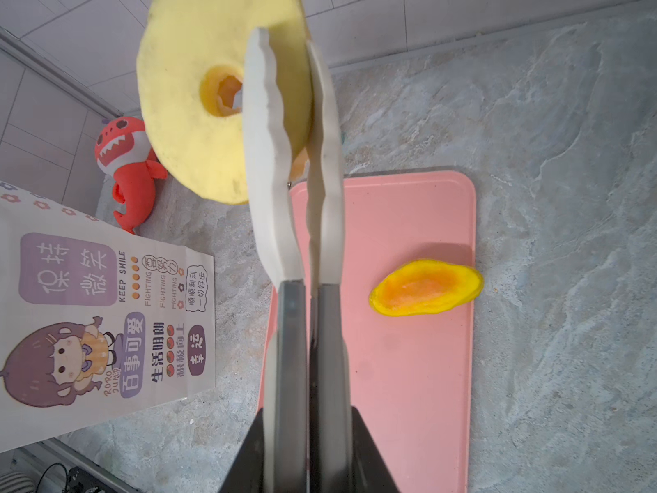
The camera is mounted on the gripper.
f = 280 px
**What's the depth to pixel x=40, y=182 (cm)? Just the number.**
58.8

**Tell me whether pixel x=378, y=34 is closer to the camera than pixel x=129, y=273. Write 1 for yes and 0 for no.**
0

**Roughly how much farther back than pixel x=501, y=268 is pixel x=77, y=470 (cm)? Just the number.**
12.6

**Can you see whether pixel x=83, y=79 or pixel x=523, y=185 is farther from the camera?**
pixel x=83, y=79

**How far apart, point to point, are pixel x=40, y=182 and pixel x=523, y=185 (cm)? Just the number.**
91.8

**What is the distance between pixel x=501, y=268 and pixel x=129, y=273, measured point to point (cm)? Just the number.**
45.7

